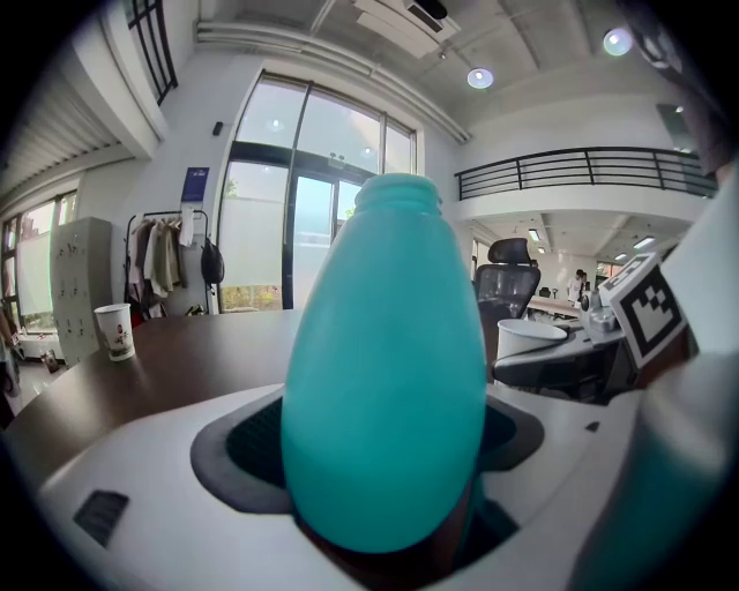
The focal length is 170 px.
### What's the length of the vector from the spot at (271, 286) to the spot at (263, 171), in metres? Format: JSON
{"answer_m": 1.70}

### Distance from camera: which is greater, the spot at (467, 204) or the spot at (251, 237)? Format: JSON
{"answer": "spot at (467, 204)"}

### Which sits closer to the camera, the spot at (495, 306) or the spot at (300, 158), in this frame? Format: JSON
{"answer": "spot at (495, 306)"}

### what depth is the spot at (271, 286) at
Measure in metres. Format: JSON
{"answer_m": 2.31}

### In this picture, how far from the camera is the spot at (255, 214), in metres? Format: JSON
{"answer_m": 2.02}

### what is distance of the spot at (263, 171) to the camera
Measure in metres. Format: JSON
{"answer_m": 1.94}

